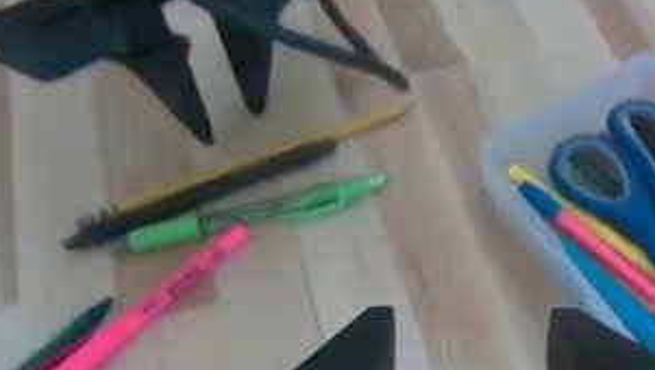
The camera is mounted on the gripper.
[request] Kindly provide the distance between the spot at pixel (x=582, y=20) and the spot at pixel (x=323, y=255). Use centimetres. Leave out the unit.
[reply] 23.5
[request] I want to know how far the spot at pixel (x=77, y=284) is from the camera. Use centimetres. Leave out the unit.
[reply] 35.3
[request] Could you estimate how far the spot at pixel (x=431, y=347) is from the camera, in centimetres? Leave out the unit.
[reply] 32.8
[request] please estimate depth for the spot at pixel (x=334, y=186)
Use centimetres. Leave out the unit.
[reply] 37.3
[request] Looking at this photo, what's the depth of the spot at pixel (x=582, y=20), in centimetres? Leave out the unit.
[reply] 44.4
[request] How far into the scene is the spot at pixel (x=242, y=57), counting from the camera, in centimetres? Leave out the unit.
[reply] 38.8
